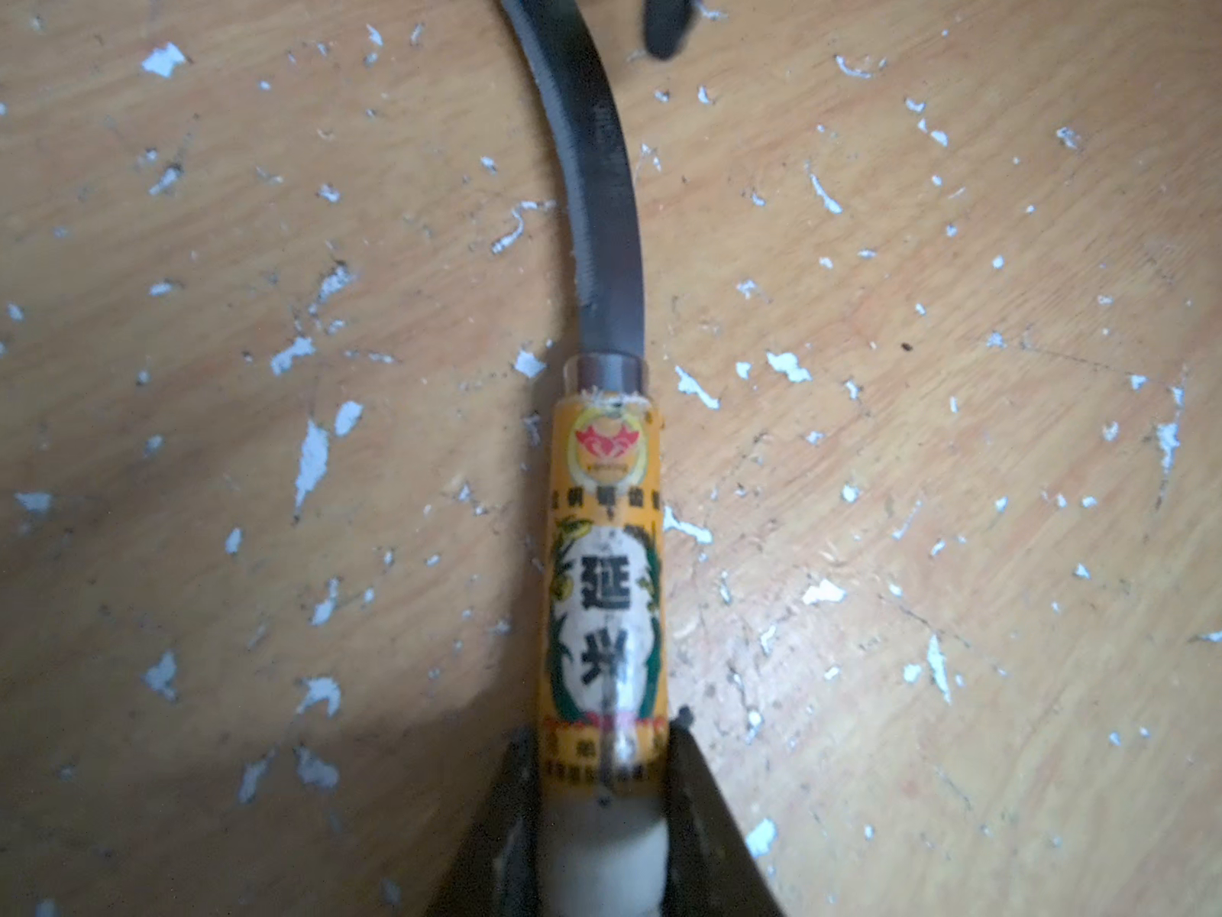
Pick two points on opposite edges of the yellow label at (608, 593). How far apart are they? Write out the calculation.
Real size ~ 1.9 cm
Edges: (545, 595), (661, 592)
Size in pixels = sqrt((661 - 545)**2 + (595 - 592)**2) = 116 px
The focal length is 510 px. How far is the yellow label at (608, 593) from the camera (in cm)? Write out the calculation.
Depth = focal length * real size / size in pixels = 510 * 1.9 / 116 = 8.4 cm
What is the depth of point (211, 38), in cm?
10.4
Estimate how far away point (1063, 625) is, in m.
0.129
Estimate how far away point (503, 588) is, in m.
0.101
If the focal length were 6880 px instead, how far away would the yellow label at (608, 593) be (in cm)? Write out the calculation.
Depth = focal length * real size / size in pixels = 6880 * 1.9 / 116 = 112.7 cm
